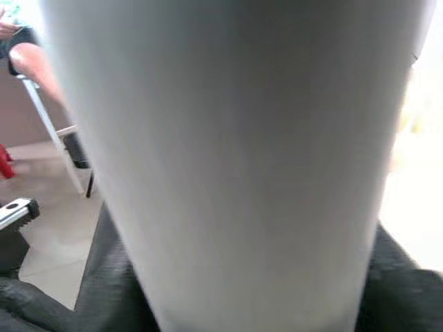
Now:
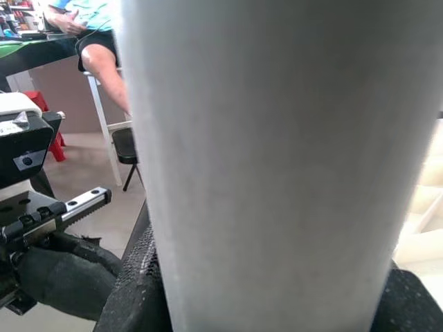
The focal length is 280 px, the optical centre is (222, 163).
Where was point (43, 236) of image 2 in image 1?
out of view
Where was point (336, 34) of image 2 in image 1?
out of view
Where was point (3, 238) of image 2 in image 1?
out of view
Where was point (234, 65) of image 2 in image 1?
out of view
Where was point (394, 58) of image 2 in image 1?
out of view
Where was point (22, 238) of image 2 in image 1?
out of view
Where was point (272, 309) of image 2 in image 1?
out of view
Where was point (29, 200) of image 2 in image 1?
out of view
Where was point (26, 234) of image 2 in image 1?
out of view
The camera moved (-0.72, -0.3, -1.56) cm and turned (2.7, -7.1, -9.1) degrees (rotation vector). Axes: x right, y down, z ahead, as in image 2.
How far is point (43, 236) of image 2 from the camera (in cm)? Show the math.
In image 1: out of view, so can't triangulate
Estimated depth: about 16.1 cm
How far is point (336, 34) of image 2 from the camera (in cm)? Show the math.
In image 1: out of view, so can't triangulate
Estimated depth: about 4.0 cm
